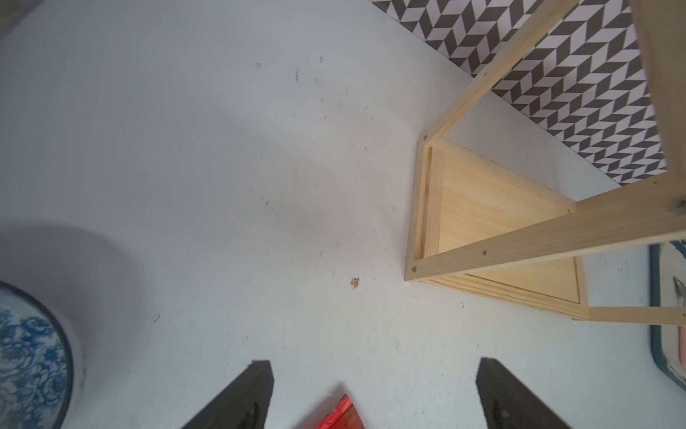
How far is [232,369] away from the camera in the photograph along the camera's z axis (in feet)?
0.653

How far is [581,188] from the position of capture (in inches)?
18.72

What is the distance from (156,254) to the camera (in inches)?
7.76

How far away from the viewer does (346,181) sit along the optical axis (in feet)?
0.914

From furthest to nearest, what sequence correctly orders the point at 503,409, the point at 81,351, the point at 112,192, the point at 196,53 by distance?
1. the point at 196,53
2. the point at 112,192
3. the point at 81,351
4. the point at 503,409

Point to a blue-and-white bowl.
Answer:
(29,364)

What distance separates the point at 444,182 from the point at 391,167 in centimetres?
7.1

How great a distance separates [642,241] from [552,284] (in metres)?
0.293

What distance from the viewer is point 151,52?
23.2 cm

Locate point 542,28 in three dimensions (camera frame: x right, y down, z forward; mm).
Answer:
(131, -140, 177)

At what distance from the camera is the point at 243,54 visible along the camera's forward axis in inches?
10.48

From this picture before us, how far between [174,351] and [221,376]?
40 mm

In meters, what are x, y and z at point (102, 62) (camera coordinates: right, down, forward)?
(-0.234, -0.141, 0.215)

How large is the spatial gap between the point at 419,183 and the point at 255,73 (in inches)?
8.79

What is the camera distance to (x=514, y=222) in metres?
0.350

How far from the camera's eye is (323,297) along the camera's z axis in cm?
24.0

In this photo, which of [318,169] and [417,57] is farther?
[417,57]
